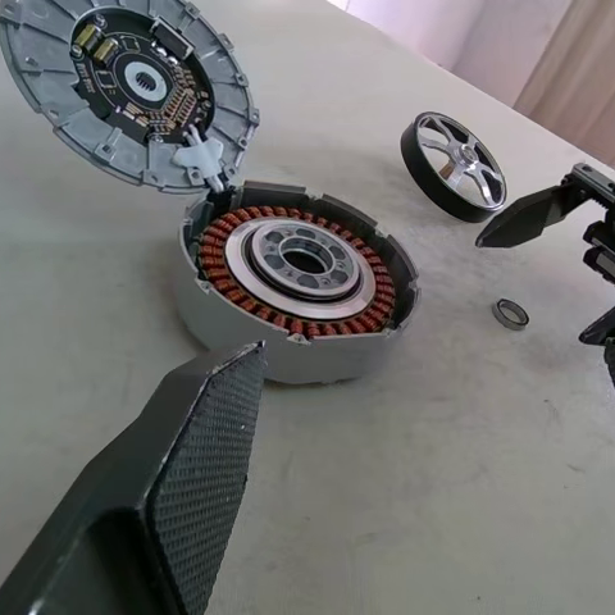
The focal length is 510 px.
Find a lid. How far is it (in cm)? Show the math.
Location: (140, 86)
Opposite edges: (24, 96), (250, 96)
Apparent size = 250 - 24 = 226 px
Actual size ≈ 7.2 cm
Depth = focal length × actual size / apparent size = 510 × 7.2 / 226 = 16.2 cm
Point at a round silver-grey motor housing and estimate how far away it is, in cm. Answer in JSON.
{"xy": [259, 249], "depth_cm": 18.8}
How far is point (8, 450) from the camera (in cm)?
12.6
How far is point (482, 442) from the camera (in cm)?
19.8
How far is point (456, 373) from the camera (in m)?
0.22
